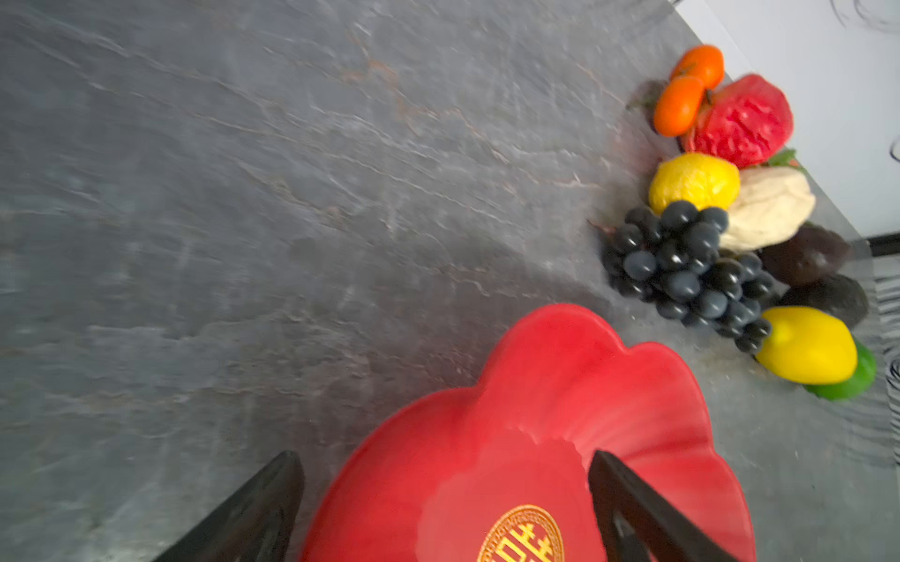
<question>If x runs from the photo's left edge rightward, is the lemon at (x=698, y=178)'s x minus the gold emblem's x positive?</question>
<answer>yes</answer>
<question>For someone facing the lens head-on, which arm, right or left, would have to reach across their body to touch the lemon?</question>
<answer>right</answer>
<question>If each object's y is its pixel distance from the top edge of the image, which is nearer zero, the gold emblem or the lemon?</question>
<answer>the lemon</answer>
